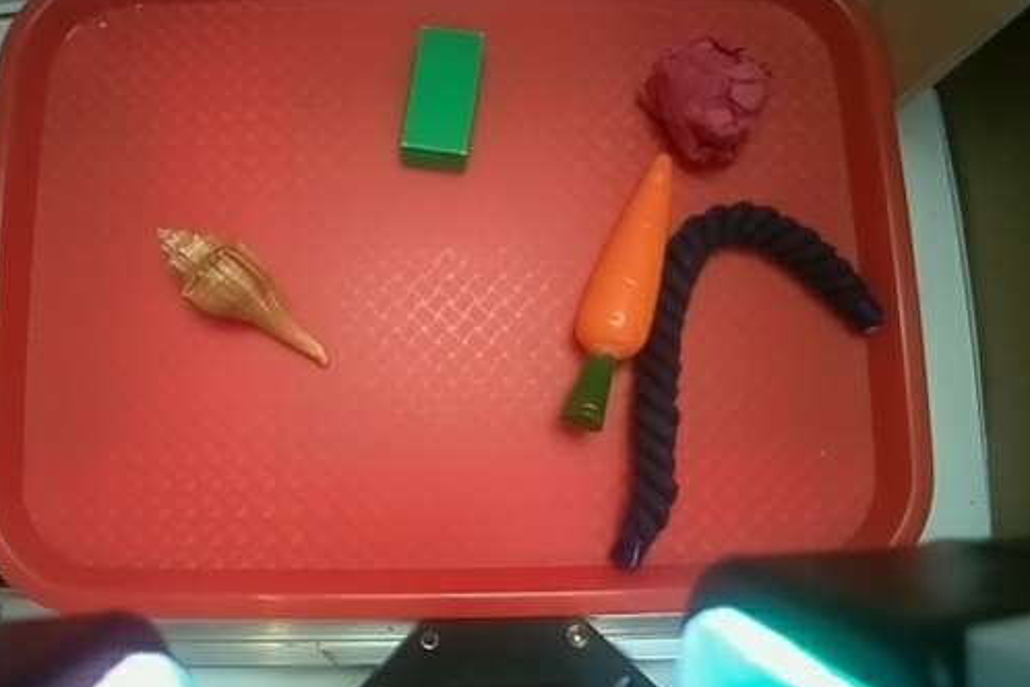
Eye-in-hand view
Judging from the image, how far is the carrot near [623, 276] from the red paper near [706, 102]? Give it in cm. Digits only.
7.9

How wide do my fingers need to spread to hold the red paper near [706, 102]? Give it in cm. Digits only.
4.9

